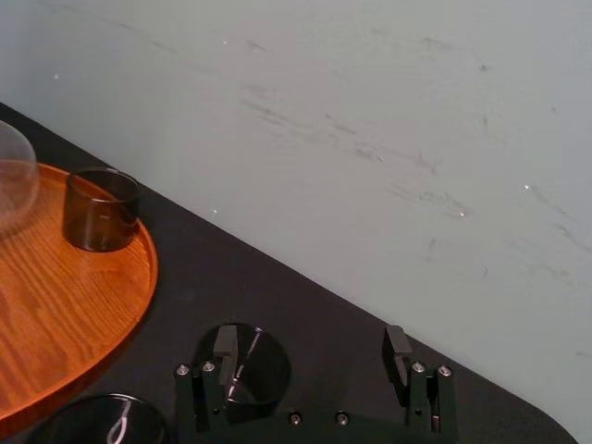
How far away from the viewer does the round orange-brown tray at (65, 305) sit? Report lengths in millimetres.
About 287 mm
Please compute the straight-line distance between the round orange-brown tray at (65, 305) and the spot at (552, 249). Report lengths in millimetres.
About 442 mm
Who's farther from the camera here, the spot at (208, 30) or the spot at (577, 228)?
The spot at (208, 30)
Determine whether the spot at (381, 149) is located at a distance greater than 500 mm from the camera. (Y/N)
N
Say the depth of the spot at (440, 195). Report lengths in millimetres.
About 376 mm
